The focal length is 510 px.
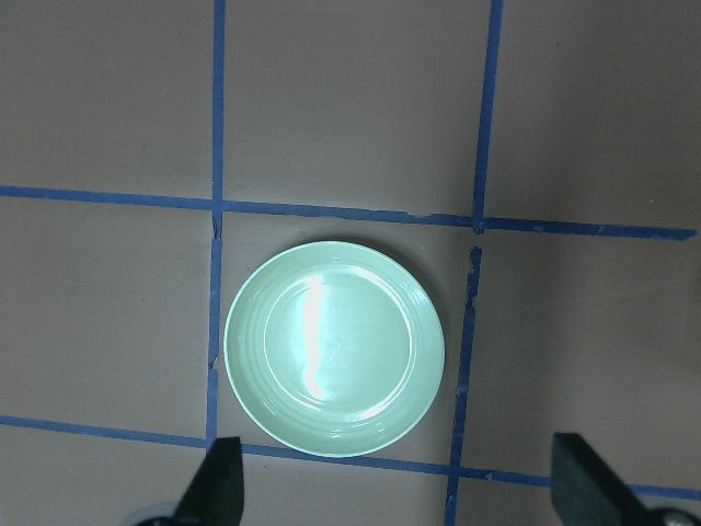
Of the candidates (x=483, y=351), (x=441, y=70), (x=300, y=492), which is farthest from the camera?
(x=300, y=492)

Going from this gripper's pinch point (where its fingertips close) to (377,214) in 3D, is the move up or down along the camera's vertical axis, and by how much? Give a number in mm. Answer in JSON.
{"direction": "up", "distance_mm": 102}

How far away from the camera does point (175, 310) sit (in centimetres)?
49.5

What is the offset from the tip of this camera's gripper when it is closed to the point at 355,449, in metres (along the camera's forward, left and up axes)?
(0.316, 0.012, -0.118)

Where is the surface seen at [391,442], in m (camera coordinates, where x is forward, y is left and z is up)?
(0.469, -0.034, -0.167)

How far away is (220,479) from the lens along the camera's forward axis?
12.8cm

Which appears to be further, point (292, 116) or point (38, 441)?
point (38, 441)

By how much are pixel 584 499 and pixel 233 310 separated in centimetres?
38.2

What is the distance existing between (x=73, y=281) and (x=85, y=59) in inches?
8.32

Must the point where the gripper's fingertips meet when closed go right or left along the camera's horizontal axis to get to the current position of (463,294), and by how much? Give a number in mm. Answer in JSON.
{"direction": "right", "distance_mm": 88}

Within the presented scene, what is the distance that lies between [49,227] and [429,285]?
374mm

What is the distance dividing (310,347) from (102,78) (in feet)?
1.043

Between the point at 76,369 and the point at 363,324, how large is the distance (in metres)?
0.299

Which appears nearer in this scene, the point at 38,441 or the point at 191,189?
the point at 191,189

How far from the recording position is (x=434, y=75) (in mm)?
442

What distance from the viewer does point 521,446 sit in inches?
18.91

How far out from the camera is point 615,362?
0.461 meters

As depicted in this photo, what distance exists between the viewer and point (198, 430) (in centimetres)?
51.1

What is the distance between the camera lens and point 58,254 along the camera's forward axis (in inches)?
19.64

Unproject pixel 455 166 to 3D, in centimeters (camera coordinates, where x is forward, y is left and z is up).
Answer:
(45.1, -8.9, 8.5)

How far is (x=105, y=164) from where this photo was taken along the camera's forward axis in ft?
1.580

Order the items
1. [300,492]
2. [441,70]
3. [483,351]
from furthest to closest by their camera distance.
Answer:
[300,492]
[483,351]
[441,70]

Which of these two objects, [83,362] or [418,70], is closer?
[418,70]

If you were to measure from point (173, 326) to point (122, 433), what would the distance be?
0.131 meters

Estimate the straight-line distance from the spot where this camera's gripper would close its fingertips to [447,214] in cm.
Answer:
32.2

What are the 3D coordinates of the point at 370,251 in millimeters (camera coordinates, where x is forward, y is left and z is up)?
(454, -14, 9)

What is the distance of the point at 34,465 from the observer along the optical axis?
21.06 inches
